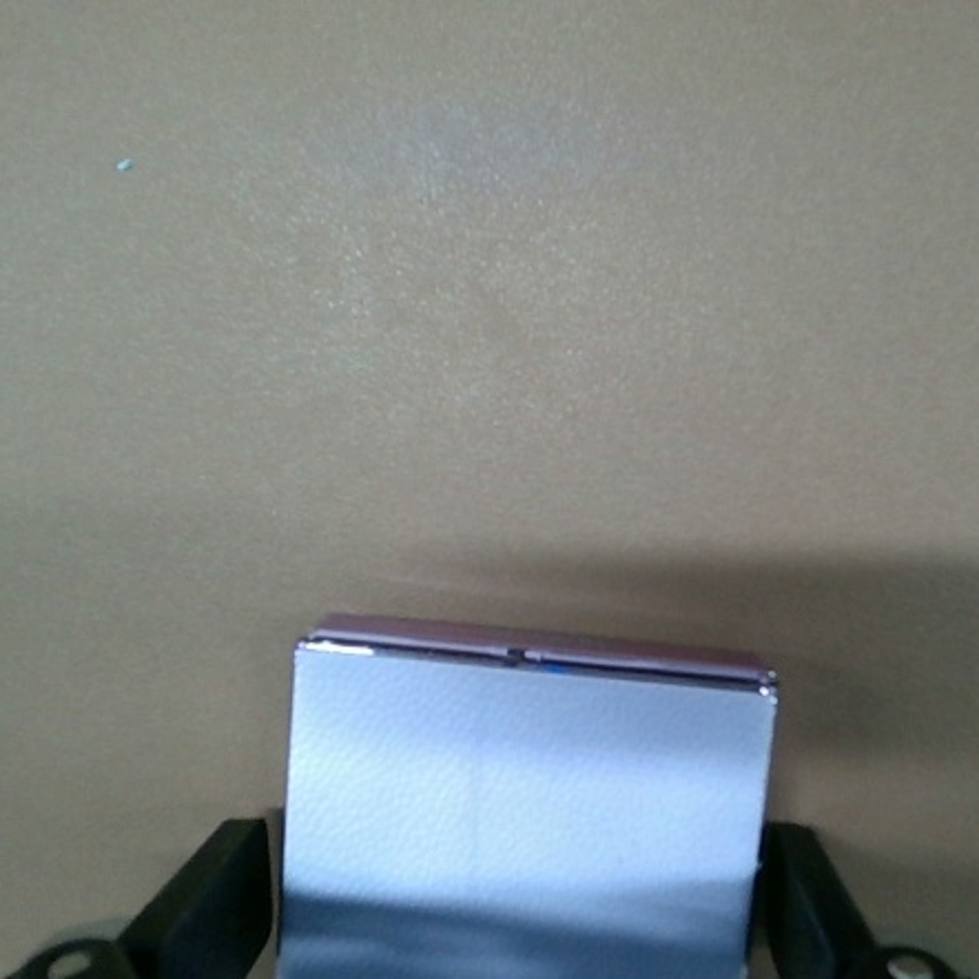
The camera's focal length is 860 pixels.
| finger-to-phone seen at (526, 851) gap (metres) | 0.03 |
